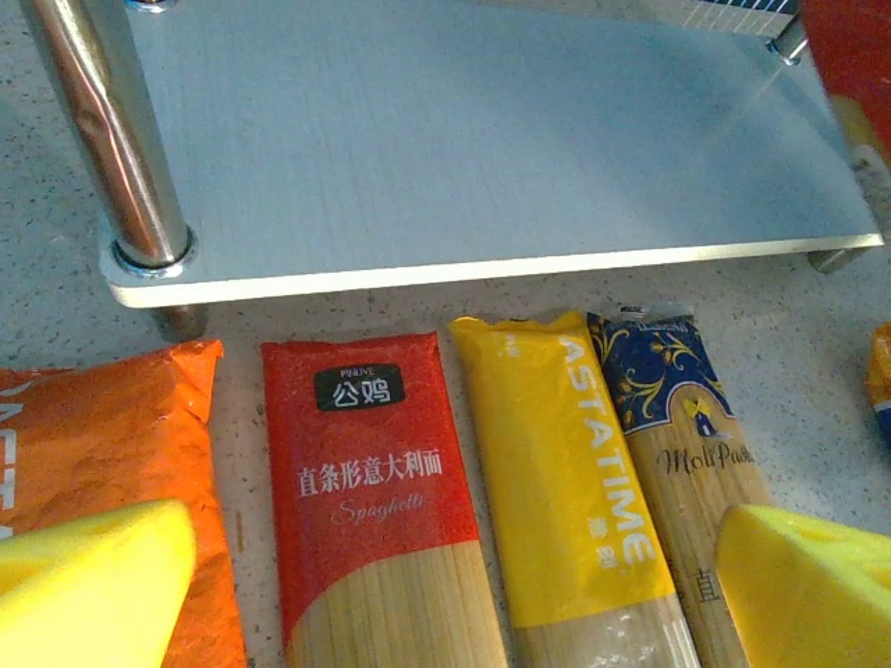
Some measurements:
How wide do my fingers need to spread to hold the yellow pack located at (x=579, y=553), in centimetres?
7.3 cm
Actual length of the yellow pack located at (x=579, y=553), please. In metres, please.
0.141 m
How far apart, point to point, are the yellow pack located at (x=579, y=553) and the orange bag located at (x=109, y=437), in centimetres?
19.4 cm
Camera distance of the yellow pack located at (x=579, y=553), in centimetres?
23.6 cm
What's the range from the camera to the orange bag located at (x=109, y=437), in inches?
7.7 in
